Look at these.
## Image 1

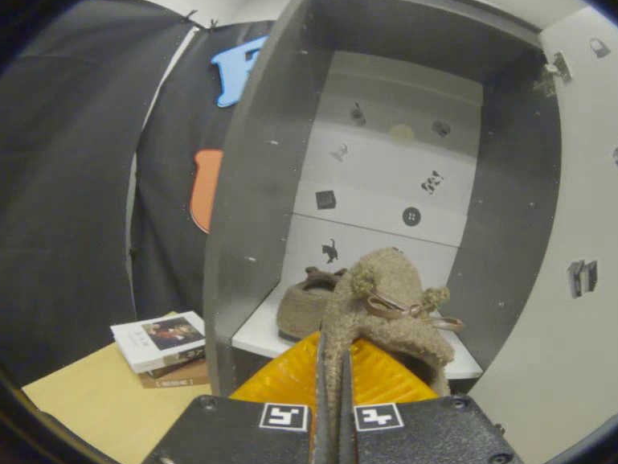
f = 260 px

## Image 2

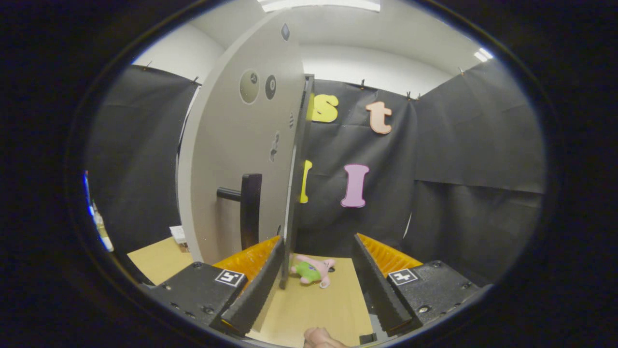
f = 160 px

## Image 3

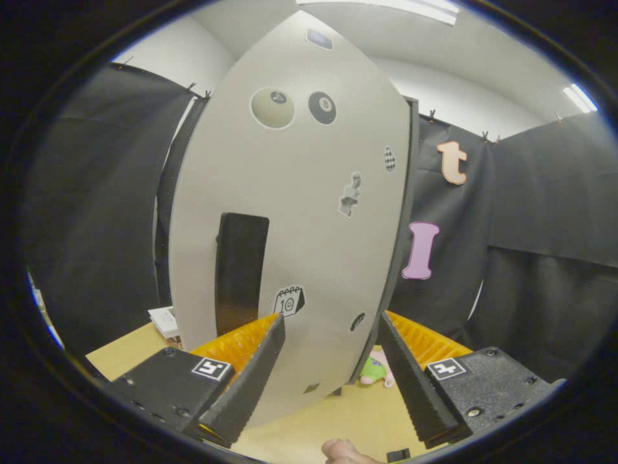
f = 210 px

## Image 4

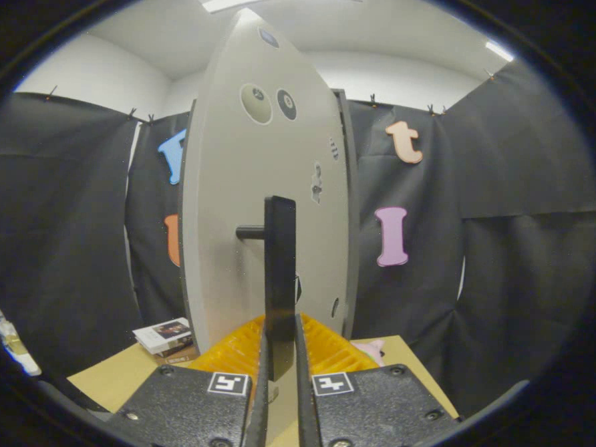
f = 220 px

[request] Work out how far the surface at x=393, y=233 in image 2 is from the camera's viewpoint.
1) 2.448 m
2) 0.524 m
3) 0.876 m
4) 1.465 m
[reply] 3
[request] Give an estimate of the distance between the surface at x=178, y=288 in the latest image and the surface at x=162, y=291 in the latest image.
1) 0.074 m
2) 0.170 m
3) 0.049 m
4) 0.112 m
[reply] 4
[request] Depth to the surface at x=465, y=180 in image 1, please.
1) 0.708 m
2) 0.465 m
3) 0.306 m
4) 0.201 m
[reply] 2
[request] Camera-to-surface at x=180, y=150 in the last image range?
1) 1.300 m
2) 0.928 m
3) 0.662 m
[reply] 2
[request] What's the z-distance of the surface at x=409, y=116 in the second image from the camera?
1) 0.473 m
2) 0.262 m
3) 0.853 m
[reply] 3
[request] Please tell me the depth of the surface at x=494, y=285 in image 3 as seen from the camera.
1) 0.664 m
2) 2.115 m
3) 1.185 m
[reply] 1
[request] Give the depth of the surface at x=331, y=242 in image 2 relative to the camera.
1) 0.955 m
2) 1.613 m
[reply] 1
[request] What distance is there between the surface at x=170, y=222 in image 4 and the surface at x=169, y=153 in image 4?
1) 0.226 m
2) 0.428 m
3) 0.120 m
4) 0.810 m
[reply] 2
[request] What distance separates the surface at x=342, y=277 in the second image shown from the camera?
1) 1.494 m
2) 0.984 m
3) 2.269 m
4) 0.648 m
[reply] 4
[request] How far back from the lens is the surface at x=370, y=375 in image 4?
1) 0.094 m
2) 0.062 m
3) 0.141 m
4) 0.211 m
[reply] 2
